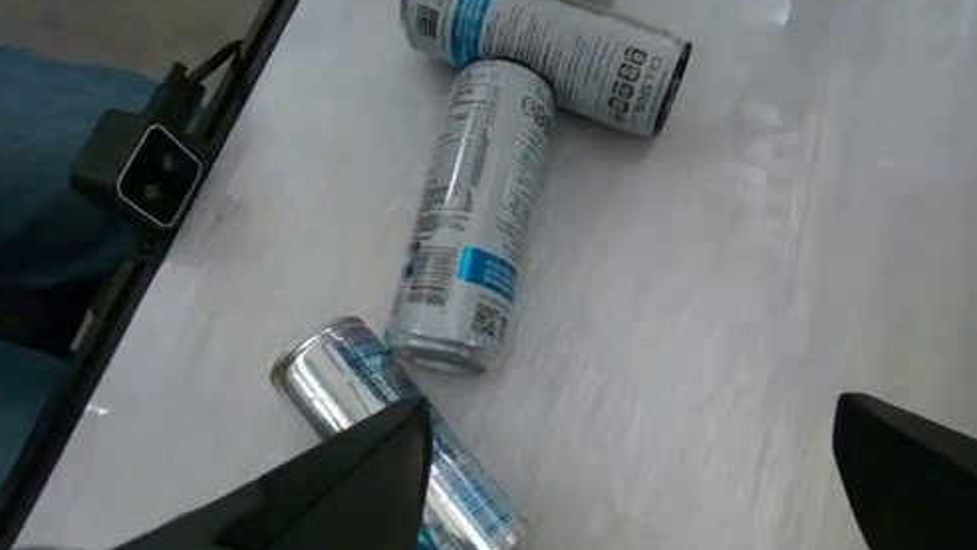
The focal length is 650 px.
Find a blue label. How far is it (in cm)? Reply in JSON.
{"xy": [485, 269], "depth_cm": 30.4}
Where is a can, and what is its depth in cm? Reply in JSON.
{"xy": [340, 378], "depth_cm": 29.8}
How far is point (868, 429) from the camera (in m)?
0.097
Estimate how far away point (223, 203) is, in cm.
36.7
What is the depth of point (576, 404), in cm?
34.0
